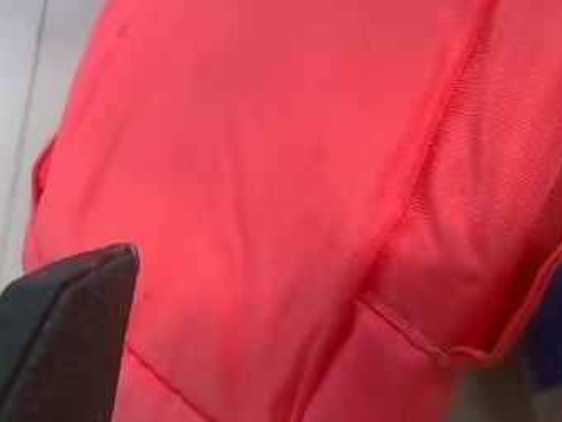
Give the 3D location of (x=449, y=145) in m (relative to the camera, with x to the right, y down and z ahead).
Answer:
(0.025, -0.010, 0.096)

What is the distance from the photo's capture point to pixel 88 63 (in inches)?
8.02

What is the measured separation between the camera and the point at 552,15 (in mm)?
91

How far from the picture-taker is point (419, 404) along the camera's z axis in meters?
0.09

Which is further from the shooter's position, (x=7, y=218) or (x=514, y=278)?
(x=7, y=218)

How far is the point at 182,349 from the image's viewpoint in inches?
5.03

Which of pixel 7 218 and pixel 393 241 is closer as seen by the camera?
pixel 393 241

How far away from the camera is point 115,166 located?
168mm

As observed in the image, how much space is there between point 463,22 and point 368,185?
1.14 inches

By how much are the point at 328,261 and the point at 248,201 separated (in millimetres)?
28

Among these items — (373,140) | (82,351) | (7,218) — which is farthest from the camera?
(7,218)

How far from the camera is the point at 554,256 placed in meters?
0.09

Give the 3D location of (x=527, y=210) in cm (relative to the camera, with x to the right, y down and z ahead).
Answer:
(3.3, 0.0, 8.8)

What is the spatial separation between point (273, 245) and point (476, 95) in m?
0.04

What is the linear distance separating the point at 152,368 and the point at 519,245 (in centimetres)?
7.8

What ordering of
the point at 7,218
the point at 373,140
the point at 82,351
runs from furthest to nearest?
the point at 7,218
the point at 373,140
the point at 82,351

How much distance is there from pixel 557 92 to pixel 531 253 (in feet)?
0.07

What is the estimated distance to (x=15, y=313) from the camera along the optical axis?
7.2 centimetres

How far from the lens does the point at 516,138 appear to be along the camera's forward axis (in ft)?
0.29

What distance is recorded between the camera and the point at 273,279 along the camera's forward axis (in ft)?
0.39

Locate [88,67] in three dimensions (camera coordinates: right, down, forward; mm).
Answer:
(-59, -44, 202)

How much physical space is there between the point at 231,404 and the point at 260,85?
6.7cm

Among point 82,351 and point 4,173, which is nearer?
point 82,351
